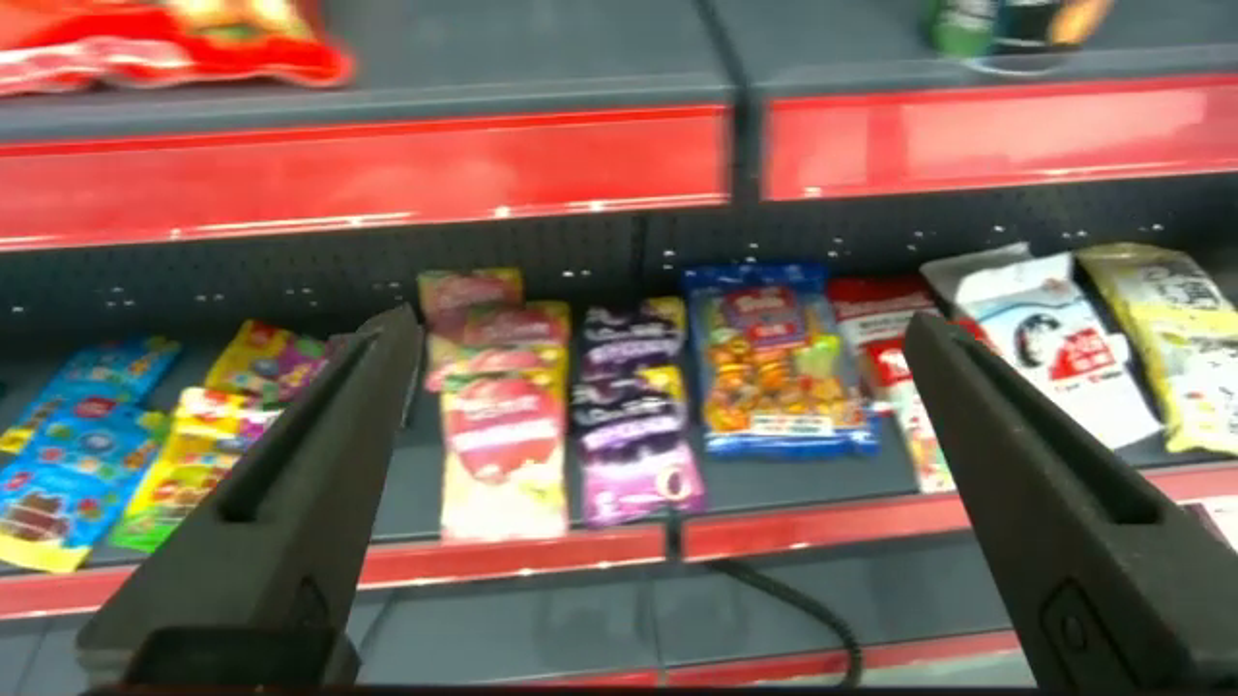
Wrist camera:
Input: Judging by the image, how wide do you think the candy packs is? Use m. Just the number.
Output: 0.114
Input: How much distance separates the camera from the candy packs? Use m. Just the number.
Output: 0.635
